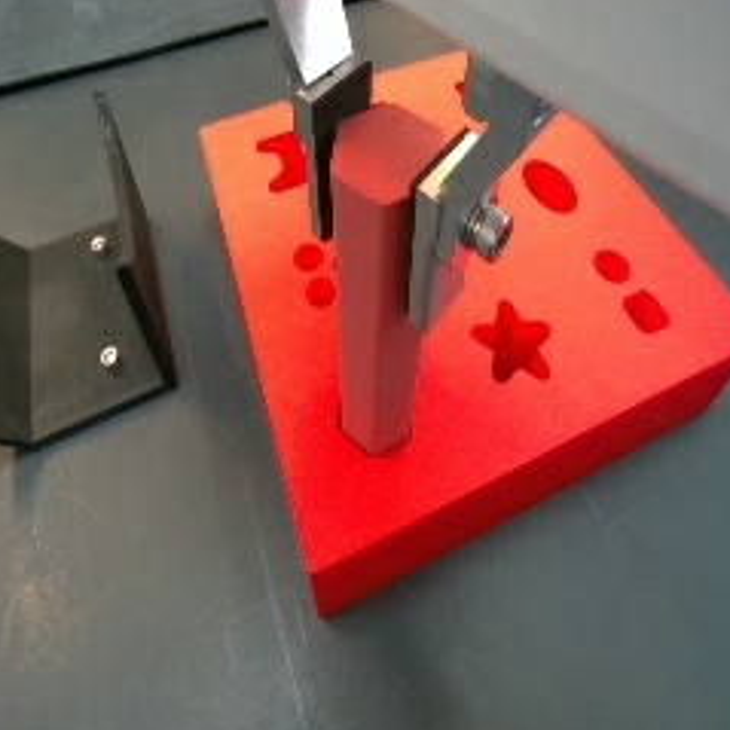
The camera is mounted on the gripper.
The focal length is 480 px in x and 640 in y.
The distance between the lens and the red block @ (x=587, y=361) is 8.5 inches.
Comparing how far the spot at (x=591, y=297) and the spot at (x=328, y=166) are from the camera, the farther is the spot at (x=591, y=297).
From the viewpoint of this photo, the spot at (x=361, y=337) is 6.0 inches away.
